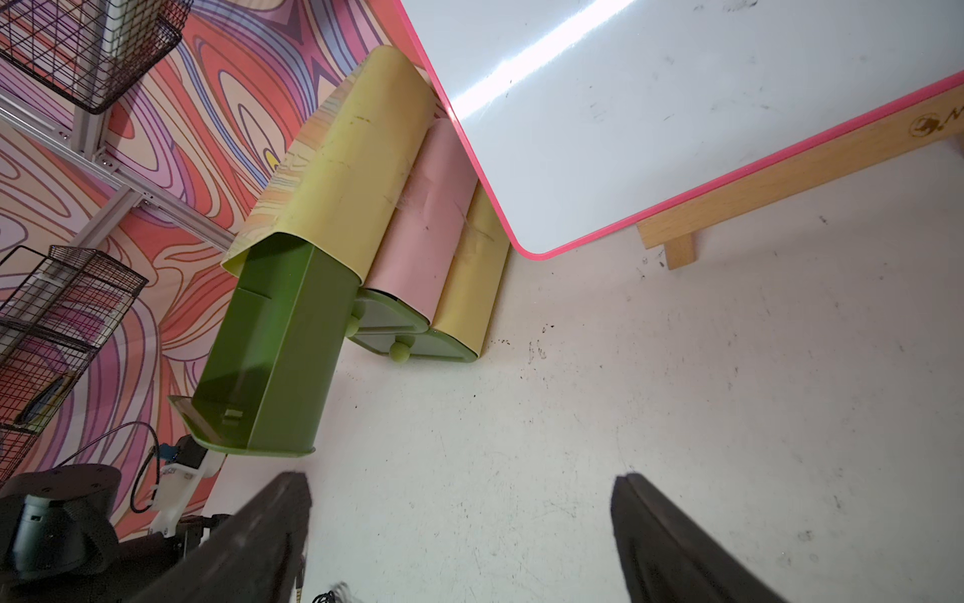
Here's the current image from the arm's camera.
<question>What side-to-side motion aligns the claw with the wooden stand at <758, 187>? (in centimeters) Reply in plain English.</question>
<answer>The lateral shift required before the jaws line up with the wooden stand at <758, 187> is 18.6 cm to the right.</answer>
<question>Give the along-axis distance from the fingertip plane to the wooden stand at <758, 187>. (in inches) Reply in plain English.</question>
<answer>Ignoring sideways offset, the wooden stand at <758, 187> is ahead of the fingertips along the gripper's axis by 6.4 in.</answer>
